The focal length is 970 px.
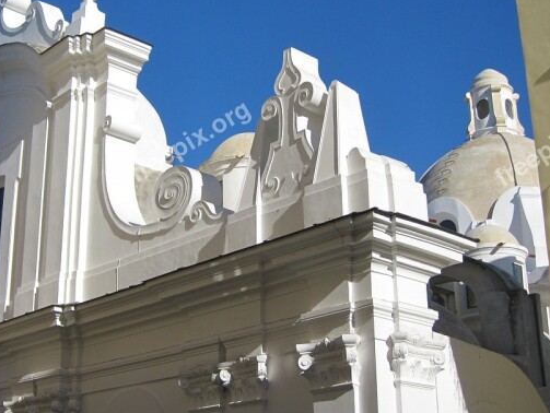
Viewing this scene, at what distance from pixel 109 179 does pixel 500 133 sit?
70.1ft

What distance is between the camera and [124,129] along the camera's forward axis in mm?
15149

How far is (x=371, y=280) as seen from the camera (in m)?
10.3

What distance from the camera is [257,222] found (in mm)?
11736

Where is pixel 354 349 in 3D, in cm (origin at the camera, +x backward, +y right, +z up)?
(-1009, 82, -146)

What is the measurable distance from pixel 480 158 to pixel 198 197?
795 inches

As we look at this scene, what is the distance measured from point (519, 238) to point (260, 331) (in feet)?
52.9

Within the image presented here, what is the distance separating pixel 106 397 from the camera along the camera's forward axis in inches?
528

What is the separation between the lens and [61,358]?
14.0 metres

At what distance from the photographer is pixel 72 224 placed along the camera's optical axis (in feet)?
49.3

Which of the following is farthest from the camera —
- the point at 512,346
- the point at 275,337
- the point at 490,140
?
the point at 490,140

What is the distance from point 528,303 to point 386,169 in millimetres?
4435

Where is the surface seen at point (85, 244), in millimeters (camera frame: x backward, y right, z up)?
(-14793, -2899, -580)

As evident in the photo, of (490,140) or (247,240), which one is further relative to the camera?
(490,140)

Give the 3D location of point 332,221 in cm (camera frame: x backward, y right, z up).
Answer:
(-1030, 61, -15)

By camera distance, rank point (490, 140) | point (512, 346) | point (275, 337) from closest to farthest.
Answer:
point (275, 337) < point (512, 346) < point (490, 140)

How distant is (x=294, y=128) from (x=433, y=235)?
7.21 ft

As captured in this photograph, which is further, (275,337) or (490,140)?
(490,140)

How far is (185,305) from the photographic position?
12153 millimetres

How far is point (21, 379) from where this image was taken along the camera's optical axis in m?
14.6

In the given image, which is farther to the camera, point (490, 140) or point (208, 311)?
point (490, 140)

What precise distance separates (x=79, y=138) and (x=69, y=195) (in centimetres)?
96

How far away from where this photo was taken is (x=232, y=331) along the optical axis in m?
11.5
